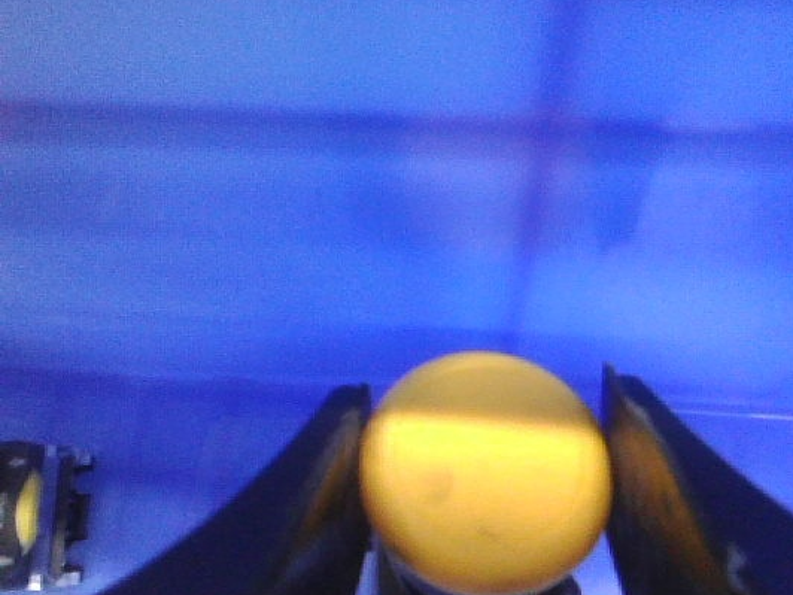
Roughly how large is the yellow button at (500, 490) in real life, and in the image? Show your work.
Actual size ~ 3.1 cm
Edges: (395, 385), (574, 565)
Size in pixels = sqrt((574 - 395)**2 + (565 - 385)**2) = 254 px
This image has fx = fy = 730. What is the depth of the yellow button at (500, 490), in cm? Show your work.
Distance = focal length * actual size / size in pixels = 730 * 3.1 / 254 = 8.9 cm
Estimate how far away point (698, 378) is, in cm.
17.5
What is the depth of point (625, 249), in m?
0.120
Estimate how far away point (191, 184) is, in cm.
10.2
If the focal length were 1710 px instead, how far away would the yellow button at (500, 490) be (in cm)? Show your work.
Distance = focal length * actual size / size in pixels = 1710 * 3.1 / 254 = 20.9 cm
